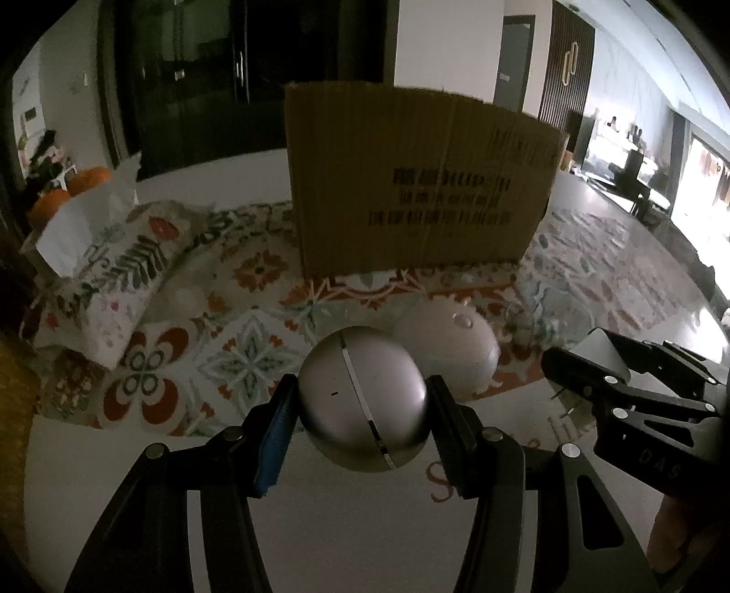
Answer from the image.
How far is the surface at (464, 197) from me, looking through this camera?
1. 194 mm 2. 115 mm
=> 1. 194 mm
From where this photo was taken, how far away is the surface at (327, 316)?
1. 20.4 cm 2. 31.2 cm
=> 1. 20.4 cm
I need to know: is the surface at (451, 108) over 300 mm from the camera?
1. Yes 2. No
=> 2. No
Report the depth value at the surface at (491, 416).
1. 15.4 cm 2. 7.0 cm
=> 1. 15.4 cm
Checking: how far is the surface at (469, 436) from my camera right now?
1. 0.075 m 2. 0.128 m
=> 1. 0.075 m
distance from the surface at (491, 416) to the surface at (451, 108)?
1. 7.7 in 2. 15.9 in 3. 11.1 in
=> 1. 7.7 in
